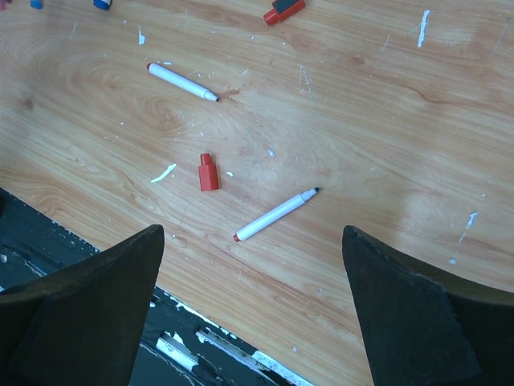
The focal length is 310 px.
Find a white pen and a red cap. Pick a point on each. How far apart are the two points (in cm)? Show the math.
White pen: at (300, 199), depth ≈ 25.5 cm
Red cap: at (207, 172), depth ≈ 27.9 cm
Gap in the image plane ≈ 8.3 cm
Depth gap = 27.9 - 25.5 = 2.4 cm
Total distance = √(gap in the image plane² + depth gap²) = √(8.3² + 2.4²) = 8.6 cm
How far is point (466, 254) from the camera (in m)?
0.223
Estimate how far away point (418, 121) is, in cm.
23.0
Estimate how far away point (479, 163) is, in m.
0.218
